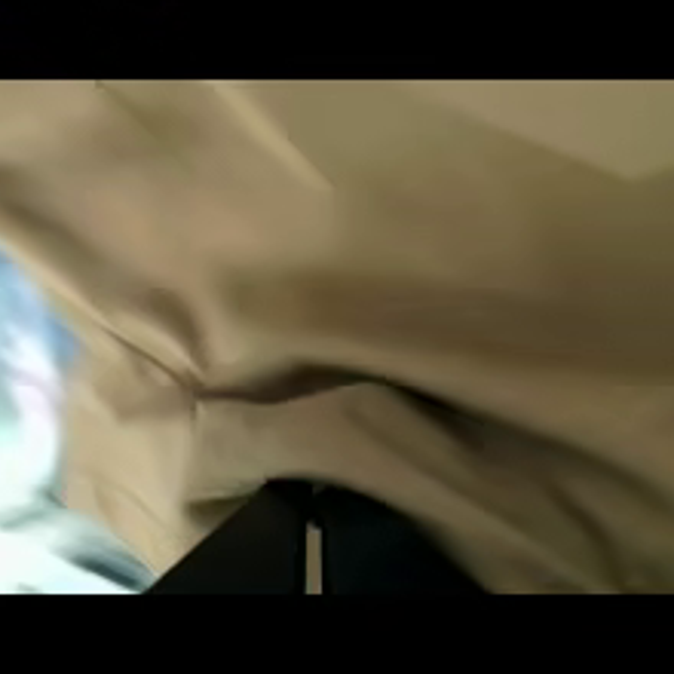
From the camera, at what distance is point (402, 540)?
117 mm

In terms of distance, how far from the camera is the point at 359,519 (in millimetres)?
125

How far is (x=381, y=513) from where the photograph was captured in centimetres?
12.7

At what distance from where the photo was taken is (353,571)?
0.109 metres

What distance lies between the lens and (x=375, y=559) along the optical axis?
11.1cm
